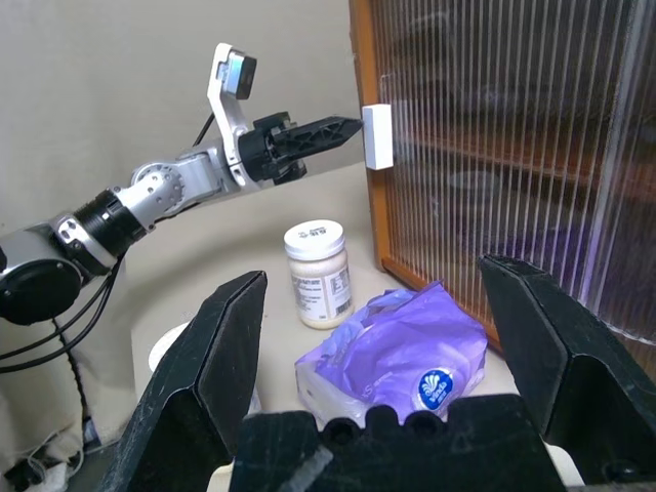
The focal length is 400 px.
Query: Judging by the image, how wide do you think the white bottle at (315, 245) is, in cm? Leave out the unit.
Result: 5.2
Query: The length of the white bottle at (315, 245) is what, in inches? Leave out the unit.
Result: 4.0
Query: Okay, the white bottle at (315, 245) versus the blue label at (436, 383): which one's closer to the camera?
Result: blue label
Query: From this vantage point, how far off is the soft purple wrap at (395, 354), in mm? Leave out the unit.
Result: 257
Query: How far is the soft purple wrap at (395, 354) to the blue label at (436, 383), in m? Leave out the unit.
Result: 0.032
